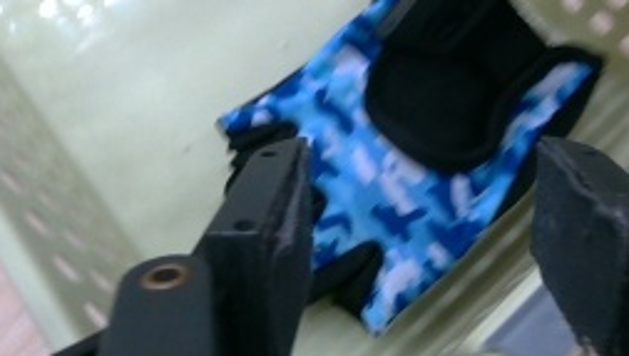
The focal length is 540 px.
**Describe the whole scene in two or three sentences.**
A wrist or gripper camera looks down into a pale plastic container with perforated sides. A blue and white camouflage item with black parts, which looks like a glove, lies inside it. Dark gripper jaws reach in from the lower left and the right, and the picture is somewhat blurry.

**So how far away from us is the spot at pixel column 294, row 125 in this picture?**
about 18.1 centimeters

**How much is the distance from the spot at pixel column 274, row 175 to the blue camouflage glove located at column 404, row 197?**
about 9.2 centimeters

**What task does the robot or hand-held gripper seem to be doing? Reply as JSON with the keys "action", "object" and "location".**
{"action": "picking up or placing", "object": "patterned fabric item", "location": "pale container"}

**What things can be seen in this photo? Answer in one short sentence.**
A blue camouflage glove with black parts, a pale basket with holes in its sides, and black gripper jaws are in view.

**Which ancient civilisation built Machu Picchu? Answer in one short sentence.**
Machu Picchu was built by the Inca in the fifteenth century.

